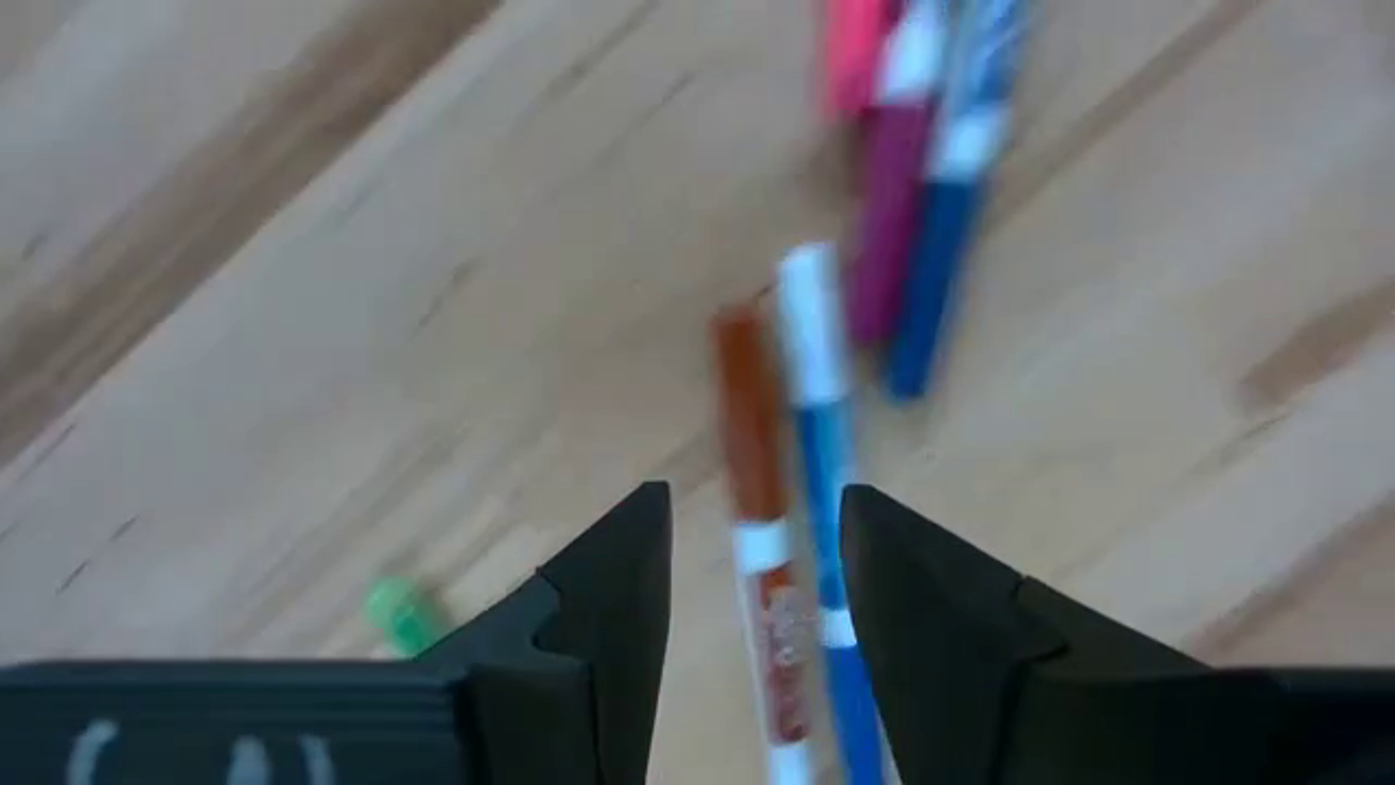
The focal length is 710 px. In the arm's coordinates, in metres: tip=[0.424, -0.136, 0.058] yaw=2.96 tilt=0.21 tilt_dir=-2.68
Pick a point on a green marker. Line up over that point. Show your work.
Green marker: pixel (404, 613)
Going straight down, the gripper lands at: (713, 441)
Offset right in the picture ≈ -0.070 m
Offset up in the picture ≈ -0.039 m
Picture right, in the arm's axes = (cos(yaw), sin(yaw)) = (cos(2.96), sin(2.96)) = (-0.984, 0.181)
Picture up, in the arm's axes = (-sin(yaw), cos(yaw)) = (-0.181, -0.984)
Move = offset right · picture right + offset up · picture up = -0.070 · (-0.984, 0.181) + (-0.039) · (-0.181, -0.984) = (0.076, 0.026) m
Target = tip + move = (0.424, -0.136) + (0.076, 0.026) = (0.500, -0.110) m
Distance to move = √(0.076² + 0.026²) = 0.080 m
Lined up before the move (within 0.02 m)? 0.080 ≥ 0.02, so no
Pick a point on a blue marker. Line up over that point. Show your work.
Blue marker: pixel (811, 312)
Going straight down, the gripper lands at: (713, 441)
Offset right in the picture ≈ 0.019 m
Offset up in the picture ≈ 0.029 m
Picture right, in the arm's axes = (cos(yaw), sin(yaw)) = (cos(2.96), sin(2.96)) = (-0.984, 0.181)
Picture up, in the arm's axes = (-sin(yaw), cos(yaw)) = (-0.181, -0.984)
Move = offset right · picture right + offset up · picture up = 0.019 · (-0.984, 0.181) + 0.029 · (-0.181, -0.984) = (-0.024, -0.025) m
Target = tip + move = (0.424, -0.136) + (-0.024, -0.025) = (0.400, -0.161) m
Distance to move = √((-0.024)² + (-0.025)²) = 0.035 m
Lined up before the move (within 0.02 m)? 0.035 ≥ 0.02, so no
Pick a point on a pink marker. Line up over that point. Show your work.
Pink marker: pixel (918, 44)
Going straight down, the gripper lands at: (713, 441)
Offset right in the picture ≈ 0.036 m
Offset up in the picture ≈ 0.079 m
Picture right, in the arm's axes = (cos(yaw), sin(yaw)) = (cos(2.96), sin(2.96)) = (-0.984, 0.181)
Picture up, in the arm's axes = (-sin(yaw), cos(yaw)) = (-0.181, -0.984)
Move = offset right · picture right + offset up · picture up = 0.036 · (-0.984, 0.181) + 0.079 · (-0.181, -0.984) = (-0.050, -0.071) m
Target = tip + move = (0.424, -0.136) + (-0.050, -0.071) = (0.374, -0.207) m
Distance to move = √((-0.050)² + (-0.071)²) = 0.087 m
Lined up before the move (within 0.02 m)? 0.087 ≥ 0.02, so no
